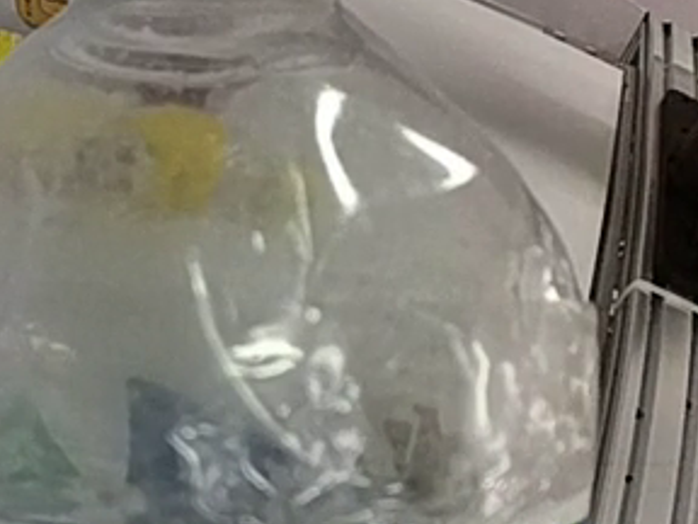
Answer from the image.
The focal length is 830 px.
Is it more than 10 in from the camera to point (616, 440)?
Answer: Yes
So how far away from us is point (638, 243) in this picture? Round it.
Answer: 49 cm
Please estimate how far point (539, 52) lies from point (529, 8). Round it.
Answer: 8 cm
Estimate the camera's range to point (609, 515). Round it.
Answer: 37 cm
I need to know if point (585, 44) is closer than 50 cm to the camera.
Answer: No
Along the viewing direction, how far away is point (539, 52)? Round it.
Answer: 62 cm
